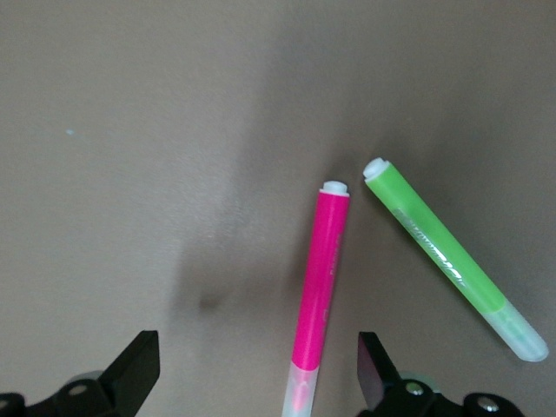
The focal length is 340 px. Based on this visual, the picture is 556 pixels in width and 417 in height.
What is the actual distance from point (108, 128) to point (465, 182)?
18.9 centimetres

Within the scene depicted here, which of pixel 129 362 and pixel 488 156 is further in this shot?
pixel 488 156

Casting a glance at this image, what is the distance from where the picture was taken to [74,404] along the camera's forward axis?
9.8 centimetres

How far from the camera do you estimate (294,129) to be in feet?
0.57

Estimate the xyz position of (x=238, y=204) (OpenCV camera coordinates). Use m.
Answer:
(-0.022, -0.004, 0.178)

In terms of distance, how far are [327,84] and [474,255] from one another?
0.12 m

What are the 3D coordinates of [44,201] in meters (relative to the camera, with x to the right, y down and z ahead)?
(-0.127, -0.006, 0.180)

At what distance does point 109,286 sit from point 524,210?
225mm

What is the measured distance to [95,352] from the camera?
18.7 cm

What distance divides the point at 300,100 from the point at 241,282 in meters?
0.10

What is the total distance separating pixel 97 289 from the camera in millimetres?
184

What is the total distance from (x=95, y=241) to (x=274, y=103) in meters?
0.12

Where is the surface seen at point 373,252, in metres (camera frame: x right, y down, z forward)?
(0.049, 0.021, 0.179)

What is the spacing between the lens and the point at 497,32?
16.7 centimetres

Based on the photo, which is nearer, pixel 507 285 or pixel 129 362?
pixel 129 362

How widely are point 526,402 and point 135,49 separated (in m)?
0.28

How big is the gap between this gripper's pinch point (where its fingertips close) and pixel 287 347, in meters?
0.03

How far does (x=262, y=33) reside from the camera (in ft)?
0.56

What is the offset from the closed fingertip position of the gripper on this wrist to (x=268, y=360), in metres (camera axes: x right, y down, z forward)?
(0.004, 0.019, 0.021)

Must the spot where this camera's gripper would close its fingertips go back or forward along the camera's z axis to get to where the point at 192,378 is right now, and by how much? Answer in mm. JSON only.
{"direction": "forward", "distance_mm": 23}

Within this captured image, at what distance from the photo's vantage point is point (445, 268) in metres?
0.17

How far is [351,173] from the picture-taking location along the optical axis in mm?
175

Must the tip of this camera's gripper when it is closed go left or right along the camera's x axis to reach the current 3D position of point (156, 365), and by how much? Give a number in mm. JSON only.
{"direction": "left", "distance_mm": 45}

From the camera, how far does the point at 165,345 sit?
0.19 m

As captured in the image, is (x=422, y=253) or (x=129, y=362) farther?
(x=422, y=253)
